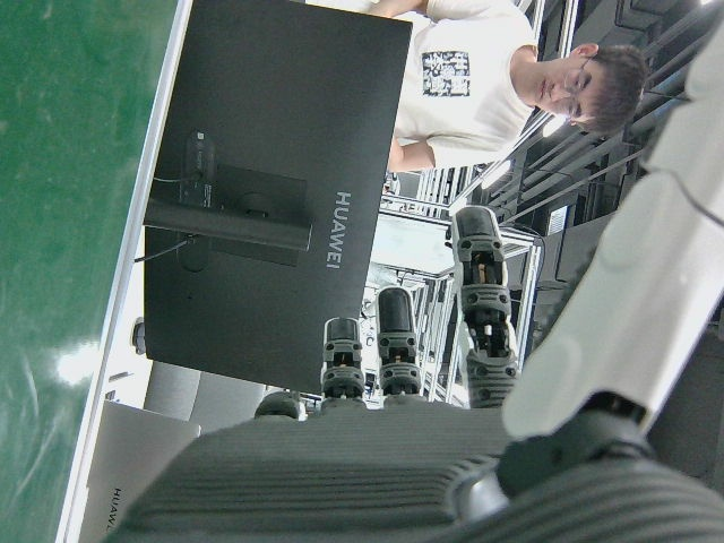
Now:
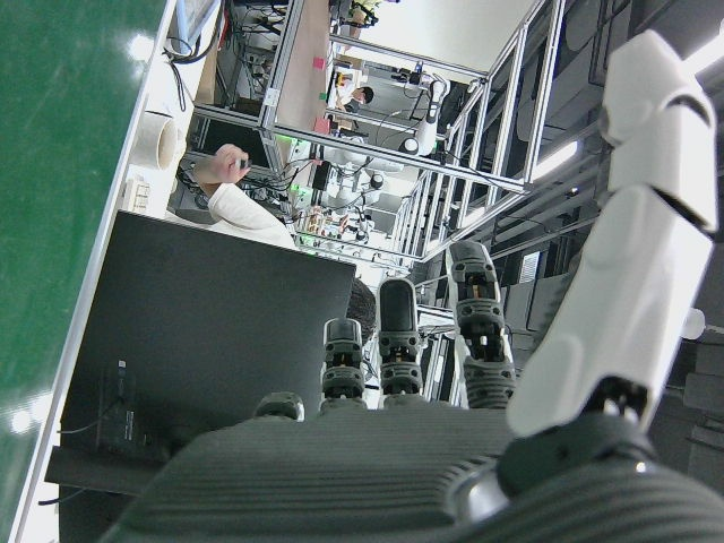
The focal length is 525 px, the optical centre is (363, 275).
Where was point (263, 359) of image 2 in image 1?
[328, 121]
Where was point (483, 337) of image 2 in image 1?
moved
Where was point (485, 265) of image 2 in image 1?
moved
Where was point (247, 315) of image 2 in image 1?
[313, 76]
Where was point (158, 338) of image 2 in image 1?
[233, 106]
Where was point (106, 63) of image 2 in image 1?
out of view
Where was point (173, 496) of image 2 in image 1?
on the gripper
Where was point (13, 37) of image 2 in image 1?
out of view
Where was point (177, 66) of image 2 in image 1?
out of view
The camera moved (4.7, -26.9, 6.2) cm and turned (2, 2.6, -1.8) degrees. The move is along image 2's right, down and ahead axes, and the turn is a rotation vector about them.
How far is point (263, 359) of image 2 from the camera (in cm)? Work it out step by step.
Match in image 1: (328, 121)
Lens distortion: small
Corrected for the turn = (328, 121) rotated by (-2, -2.6, 1.8) degrees = (309, 139)
Disparity in y = 139 - 359 = -220 px
Pixels from centre = 139 - 275 = -136 px
Depth = (focal length · move down - pixels from centre · move ahead) / disparity = (525 · (-26.9) - (-136) · 6.2) / (-220) = (-14122.5 - (-843.2)) / (-220) = -13279.3 / (-220) = 60.4 cm
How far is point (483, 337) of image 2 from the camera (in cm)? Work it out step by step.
Match in image 1: it moved, so can't triangulate
Estimated depth ≈ 18.6 cm
